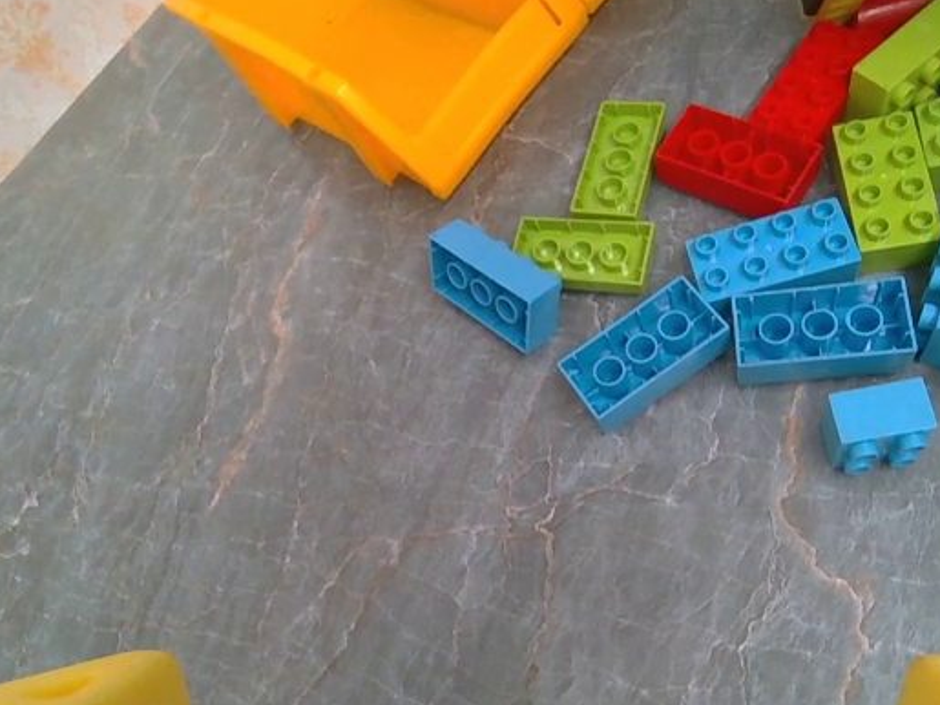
Which direction, right or left, would a robot push the blue brick at (647, 353) to get it to the orange bin at (413, 70)? left
In the image, is the blue brick at (647, 353) up or down from the orange bin at (413, 70)? down
